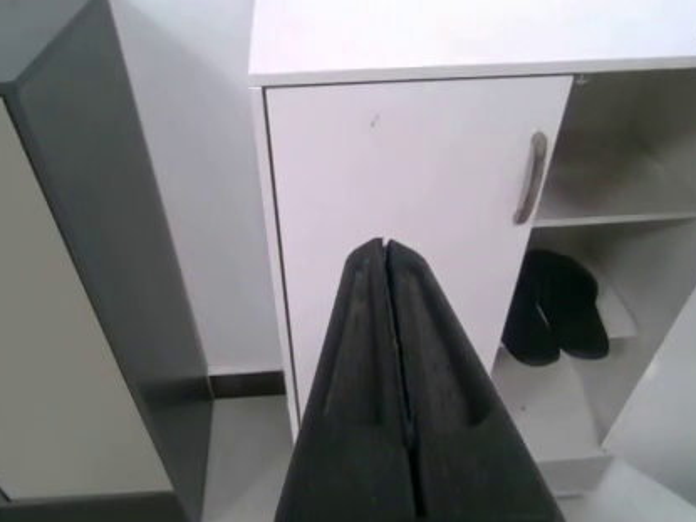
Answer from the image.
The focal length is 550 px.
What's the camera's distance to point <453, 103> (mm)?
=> Point <453, 103> sits about 448 millimetres away.
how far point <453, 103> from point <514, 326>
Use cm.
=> About 40.1 centimetres.
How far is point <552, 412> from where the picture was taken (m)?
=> That's 0.900 metres.
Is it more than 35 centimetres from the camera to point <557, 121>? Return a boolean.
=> True
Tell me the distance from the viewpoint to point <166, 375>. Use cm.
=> Close to 77.5 centimetres.
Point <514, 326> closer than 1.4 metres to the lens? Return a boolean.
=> True
